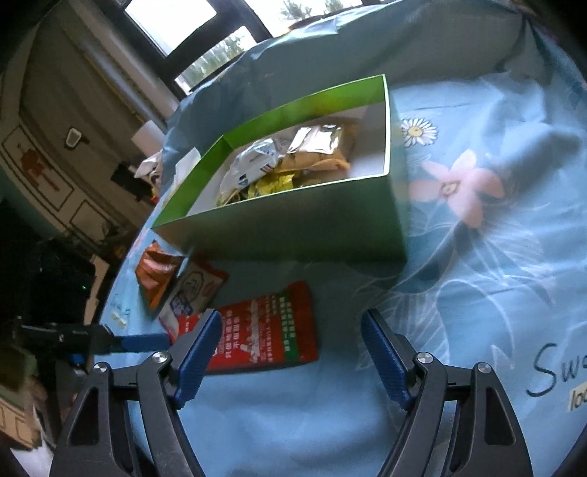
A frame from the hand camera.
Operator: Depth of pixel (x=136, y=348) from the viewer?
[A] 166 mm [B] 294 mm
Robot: [A]
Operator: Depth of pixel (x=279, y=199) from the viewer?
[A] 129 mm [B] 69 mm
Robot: [A]
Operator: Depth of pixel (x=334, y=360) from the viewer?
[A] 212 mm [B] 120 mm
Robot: [B]
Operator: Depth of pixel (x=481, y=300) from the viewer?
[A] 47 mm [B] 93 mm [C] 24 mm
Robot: [B]
